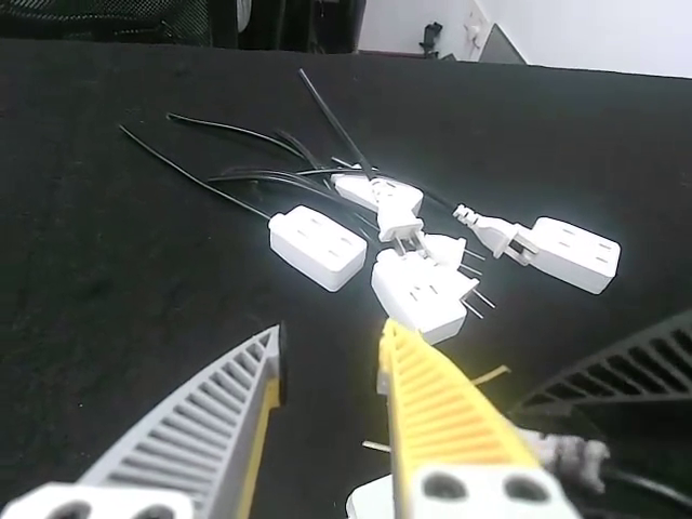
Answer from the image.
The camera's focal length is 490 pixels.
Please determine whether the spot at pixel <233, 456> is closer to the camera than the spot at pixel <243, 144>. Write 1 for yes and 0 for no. 1
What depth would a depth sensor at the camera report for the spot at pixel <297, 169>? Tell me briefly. Depth: 326 millimetres.
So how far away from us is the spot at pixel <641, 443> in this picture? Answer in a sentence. The camera is 92 millimetres from the spot at pixel <641, 443>.
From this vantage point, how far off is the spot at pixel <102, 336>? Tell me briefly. 234 millimetres.
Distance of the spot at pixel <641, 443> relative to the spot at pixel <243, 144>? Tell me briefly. About 294 millimetres, straight-line.
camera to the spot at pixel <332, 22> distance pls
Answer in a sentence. It's about 1558 millimetres away.
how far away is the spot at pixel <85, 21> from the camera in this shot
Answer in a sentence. It's roughly 598 millimetres from the lens.
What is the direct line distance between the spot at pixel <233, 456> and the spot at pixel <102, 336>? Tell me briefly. Around 177 millimetres.
